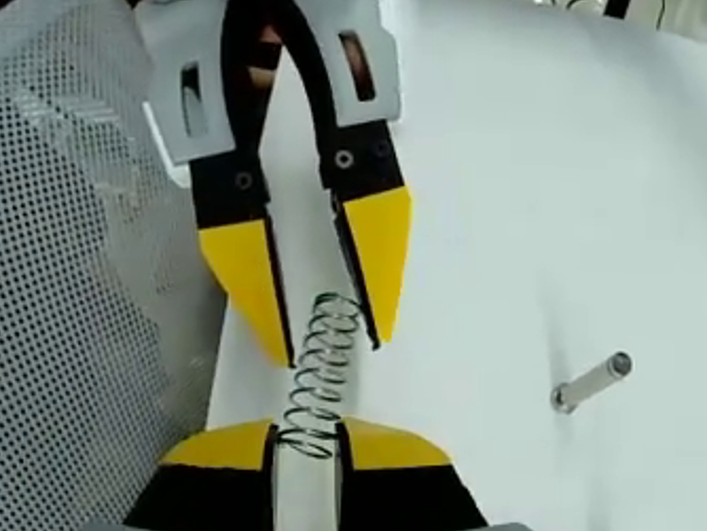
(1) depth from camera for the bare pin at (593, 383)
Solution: 17.6 cm.
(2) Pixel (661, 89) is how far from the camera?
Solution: 36.6 cm.
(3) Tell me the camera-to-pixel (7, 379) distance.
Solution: 13.4 cm.
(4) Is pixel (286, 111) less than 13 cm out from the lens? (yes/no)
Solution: No.
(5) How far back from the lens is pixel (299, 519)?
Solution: 18.1 cm.
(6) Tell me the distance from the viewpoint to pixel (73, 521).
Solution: 14.6 cm.
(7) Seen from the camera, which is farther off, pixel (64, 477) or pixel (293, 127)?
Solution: Pixel (293, 127).
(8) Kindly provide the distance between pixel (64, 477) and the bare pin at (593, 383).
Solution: 23.5 cm.
